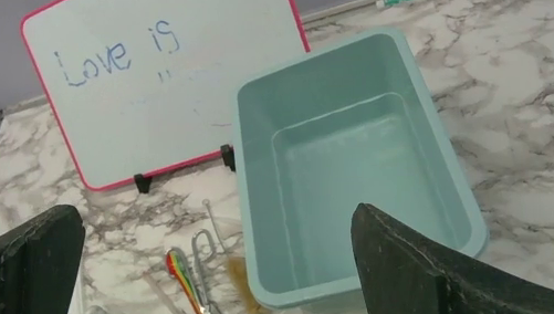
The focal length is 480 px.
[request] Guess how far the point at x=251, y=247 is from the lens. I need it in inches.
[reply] That's 19 inches.
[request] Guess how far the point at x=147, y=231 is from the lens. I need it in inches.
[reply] That's 28 inches.
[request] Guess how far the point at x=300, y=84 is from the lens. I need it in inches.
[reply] That's 24 inches.
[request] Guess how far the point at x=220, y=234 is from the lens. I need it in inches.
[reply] That's 26 inches.
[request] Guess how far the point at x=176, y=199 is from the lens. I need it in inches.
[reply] That's 29 inches.
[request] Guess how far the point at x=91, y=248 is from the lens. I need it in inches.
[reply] That's 29 inches.
